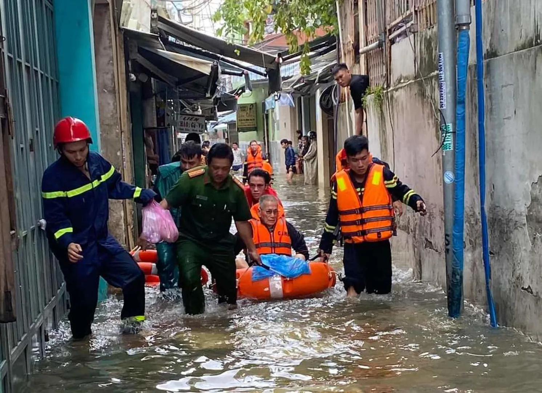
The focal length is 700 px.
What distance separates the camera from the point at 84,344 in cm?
571

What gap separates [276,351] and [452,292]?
1595mm

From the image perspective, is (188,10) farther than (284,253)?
Yes

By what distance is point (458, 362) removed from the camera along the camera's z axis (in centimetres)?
500

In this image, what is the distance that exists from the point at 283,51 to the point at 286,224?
1125 centimetres

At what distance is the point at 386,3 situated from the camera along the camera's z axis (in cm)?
974

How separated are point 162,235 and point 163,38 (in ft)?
26.1

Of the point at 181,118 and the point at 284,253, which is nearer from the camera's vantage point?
the point at 284,253

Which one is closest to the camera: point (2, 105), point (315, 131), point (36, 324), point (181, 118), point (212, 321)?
point (2, 105)

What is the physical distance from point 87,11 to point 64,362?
3583mm

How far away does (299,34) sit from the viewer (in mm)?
17703

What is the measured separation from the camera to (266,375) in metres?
4.90

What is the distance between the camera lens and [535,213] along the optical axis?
4965mm

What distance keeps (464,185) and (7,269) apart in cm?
380

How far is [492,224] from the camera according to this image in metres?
5.77

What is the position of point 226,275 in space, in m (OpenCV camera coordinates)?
(-0.43, 0.76, 6.83)

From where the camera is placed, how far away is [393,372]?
15.9ft

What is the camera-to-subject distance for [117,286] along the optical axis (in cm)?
588

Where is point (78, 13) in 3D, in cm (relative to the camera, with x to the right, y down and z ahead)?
(-192, -183, 704)

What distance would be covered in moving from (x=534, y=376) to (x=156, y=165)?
9.88 meters

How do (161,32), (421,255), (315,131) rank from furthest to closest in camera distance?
1. (315,131)
2. (161,32)
3. (421,255)

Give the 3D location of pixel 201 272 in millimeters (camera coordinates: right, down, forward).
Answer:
(-707, 774, 7160)
